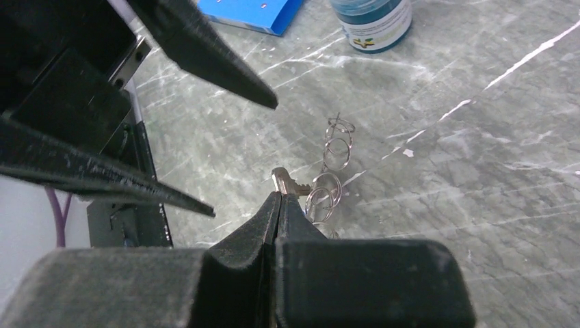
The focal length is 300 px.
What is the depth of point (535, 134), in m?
0.206
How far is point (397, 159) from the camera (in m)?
0.244
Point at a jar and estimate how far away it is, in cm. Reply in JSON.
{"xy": [373, 24], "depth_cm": 25.0}
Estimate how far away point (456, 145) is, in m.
0.227
